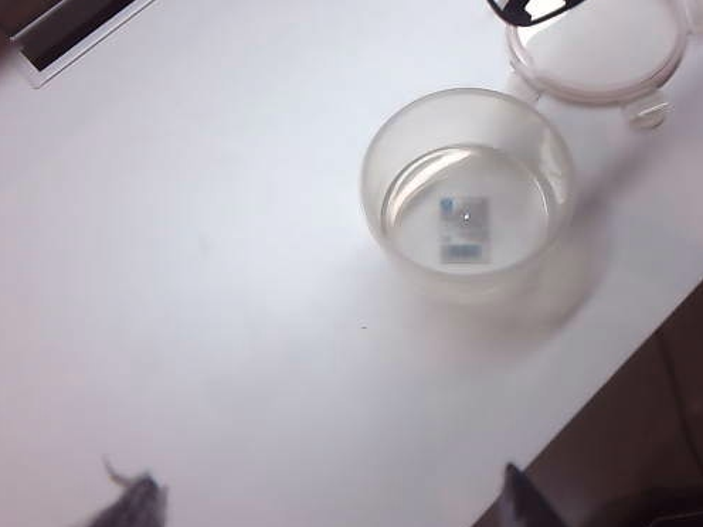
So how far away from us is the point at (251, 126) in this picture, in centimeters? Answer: 58.2 cm.
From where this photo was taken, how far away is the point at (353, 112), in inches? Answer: 22.5 in.
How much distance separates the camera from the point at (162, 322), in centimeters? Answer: 53.4 cm.
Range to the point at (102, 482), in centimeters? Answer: 50.0 cm.
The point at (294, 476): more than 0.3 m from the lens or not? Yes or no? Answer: Yes.
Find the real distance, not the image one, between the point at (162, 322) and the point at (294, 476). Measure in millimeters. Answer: 164 mm.
